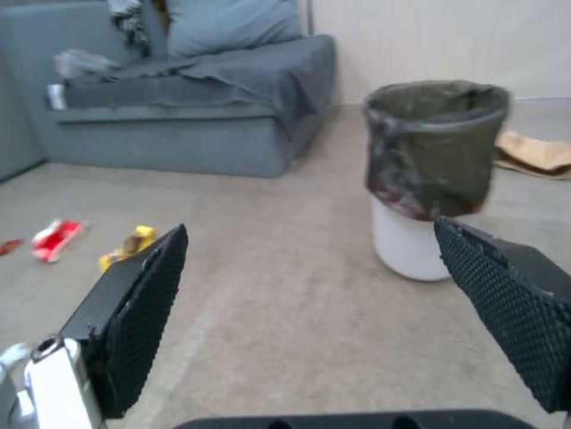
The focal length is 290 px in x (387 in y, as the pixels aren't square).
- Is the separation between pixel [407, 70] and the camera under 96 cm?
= no
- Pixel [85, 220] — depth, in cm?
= 95.1
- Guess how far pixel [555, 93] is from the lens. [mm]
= 1283
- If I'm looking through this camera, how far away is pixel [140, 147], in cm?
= 124.4
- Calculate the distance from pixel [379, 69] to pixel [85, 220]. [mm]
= 1403
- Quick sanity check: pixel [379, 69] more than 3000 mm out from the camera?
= no
